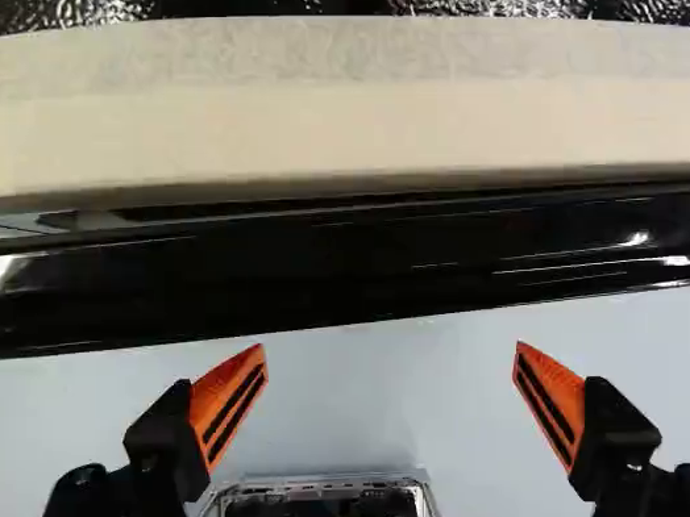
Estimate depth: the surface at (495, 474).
around 83.3 centimetres
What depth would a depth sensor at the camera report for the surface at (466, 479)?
around 83.7 centimetres
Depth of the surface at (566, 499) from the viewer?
around 80.8 centimetres
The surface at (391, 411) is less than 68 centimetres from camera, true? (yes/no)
no
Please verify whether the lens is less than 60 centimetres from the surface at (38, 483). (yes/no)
no
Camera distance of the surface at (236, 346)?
around 90.0 centimetres
